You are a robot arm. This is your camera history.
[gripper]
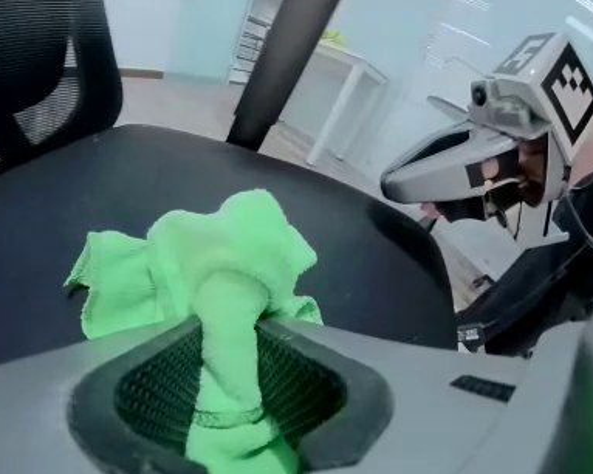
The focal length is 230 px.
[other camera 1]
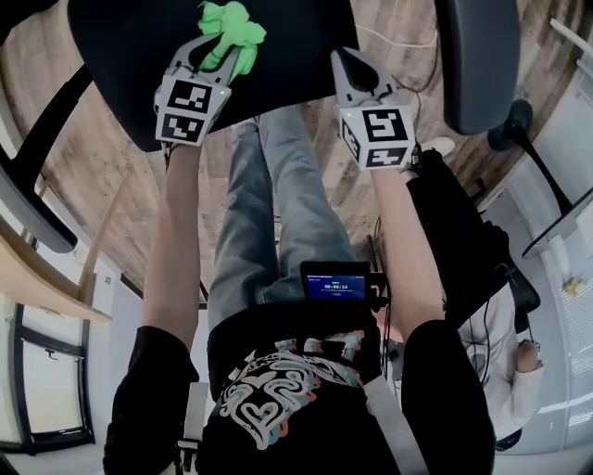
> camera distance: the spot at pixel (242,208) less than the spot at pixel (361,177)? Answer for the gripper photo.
Yes.
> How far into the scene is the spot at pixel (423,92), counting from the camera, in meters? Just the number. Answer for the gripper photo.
1.503
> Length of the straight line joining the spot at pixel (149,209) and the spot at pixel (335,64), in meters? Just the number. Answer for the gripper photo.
2.128
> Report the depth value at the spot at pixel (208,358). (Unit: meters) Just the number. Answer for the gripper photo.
0.097
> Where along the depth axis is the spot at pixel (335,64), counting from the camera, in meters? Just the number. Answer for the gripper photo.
1.683
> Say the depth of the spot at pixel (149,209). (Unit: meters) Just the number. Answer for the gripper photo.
0.142
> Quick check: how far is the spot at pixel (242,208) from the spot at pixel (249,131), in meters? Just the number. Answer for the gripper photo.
0.195
